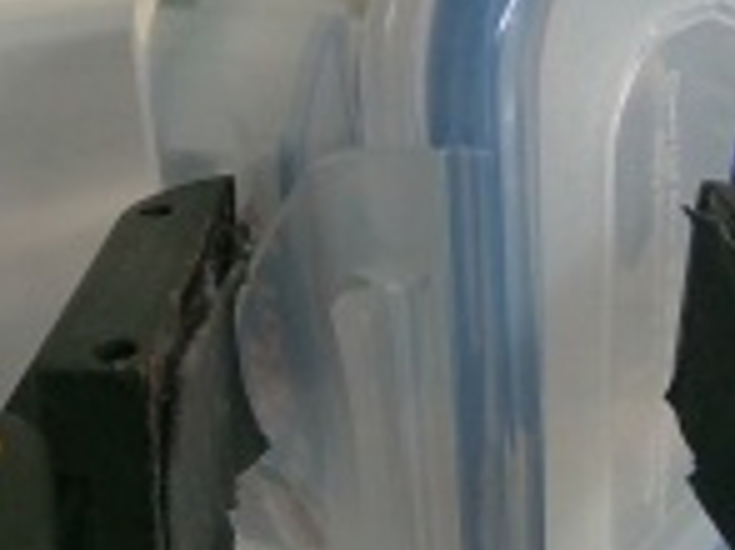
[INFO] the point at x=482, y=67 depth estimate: 8.2 cm
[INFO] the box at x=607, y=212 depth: 9.8 cm
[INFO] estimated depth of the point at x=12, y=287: 17.2 cm
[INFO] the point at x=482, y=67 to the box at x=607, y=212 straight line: 2.3 cm
